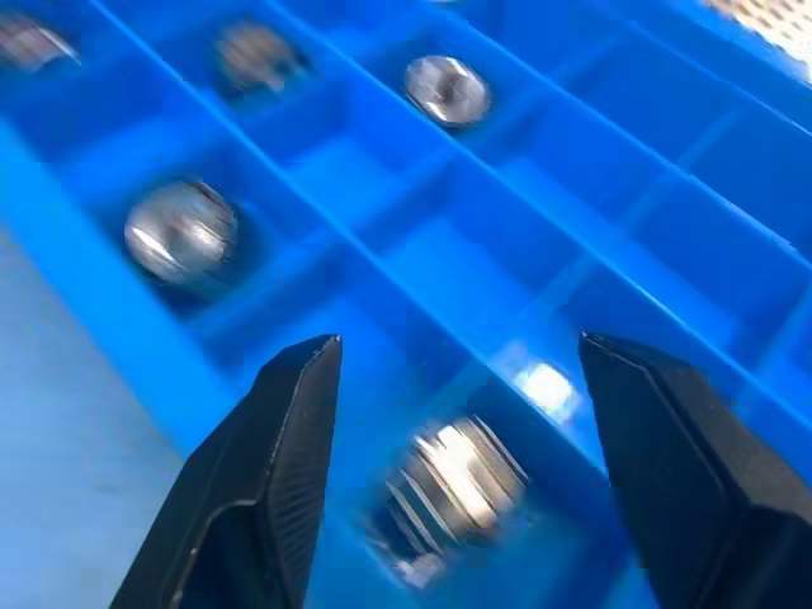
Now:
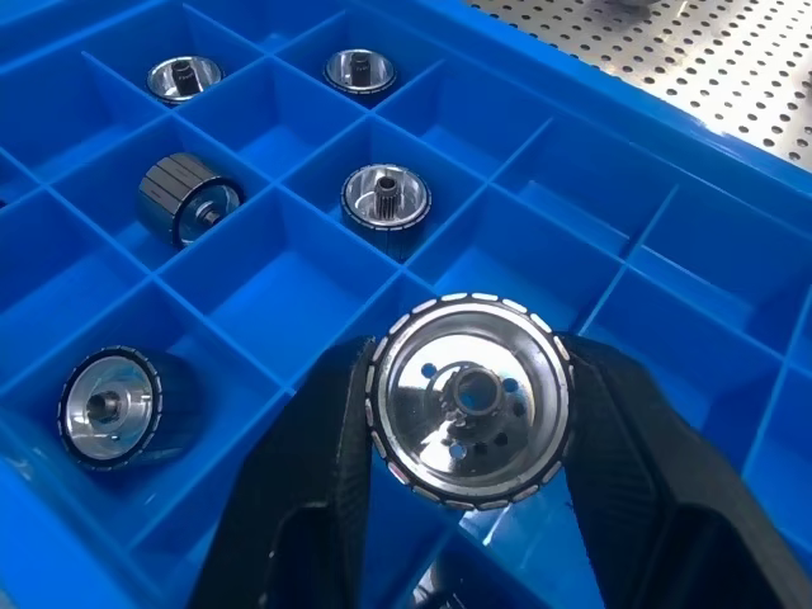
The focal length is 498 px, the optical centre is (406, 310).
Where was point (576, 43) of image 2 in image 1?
out of view
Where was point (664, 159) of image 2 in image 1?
[728, 86]
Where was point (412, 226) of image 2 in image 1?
[472, 122]
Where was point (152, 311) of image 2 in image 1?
[222, 159]
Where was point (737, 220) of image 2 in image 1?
[793, 153]
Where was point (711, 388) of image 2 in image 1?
[740, 309]
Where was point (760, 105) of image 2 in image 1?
out of view
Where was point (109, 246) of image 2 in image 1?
[189, 97]
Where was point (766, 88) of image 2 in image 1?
out of view
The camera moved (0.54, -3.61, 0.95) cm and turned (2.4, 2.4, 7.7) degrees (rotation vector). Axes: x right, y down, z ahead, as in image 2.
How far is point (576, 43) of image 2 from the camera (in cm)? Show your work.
In image 1: out of view, so can't triangulate
Depth by eye: about 31.5 cm
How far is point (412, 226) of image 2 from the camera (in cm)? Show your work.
In image 1: (472, 122)
Lens distortion: small
Corrected for the turn = (472, 122) rotated by (-2.4, -2.4, -7.7) degrees = (426, 140)
Shift in y = 140 - 226 = -86 px
Pixels from centre = 140 - 310 = -170 px
Depth = (focal length * move down - pixels from centre * move ahead) / shift = (498 * (-3.61) - (-170) * 0.95) / (-86) = (-1797.78 - (-161.5)) / (-86) = -1636.28 / (-86) = 19.0 cm
